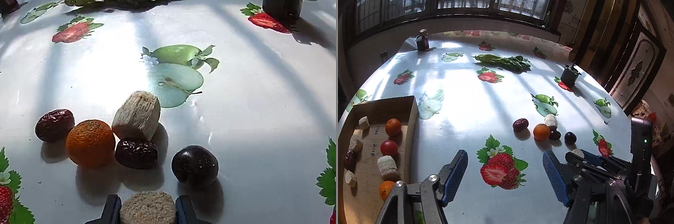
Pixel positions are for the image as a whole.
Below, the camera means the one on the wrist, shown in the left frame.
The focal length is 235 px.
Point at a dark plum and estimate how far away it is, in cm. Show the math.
Position in the image: (195, 166)
Endpoints: (173, 157), (217, 174)
Apparent size = √((217 - 173)² + (174 - 157)²) = 47 px
Actual size ≈ 2.7 cm
Depth = focal length · actual size / apparent size = 235 · 2.7 / 47 = 13.5 cm
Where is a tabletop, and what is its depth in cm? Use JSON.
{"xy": [264, 113], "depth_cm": 16.1}
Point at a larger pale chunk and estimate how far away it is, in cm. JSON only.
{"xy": [137, 115], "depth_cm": 14.5}
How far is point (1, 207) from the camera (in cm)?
14.7
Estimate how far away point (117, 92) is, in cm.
19.6
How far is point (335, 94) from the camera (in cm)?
16.0
